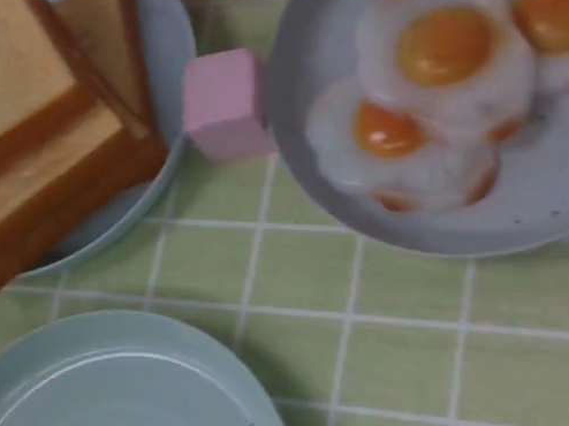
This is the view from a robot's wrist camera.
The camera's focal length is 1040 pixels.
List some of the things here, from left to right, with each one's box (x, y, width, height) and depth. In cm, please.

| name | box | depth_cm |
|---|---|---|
| pink cube | [183, 48, 92, 112] | 45.9 |
| fried egg | [305, 78, 194, 135] | 45.8 |

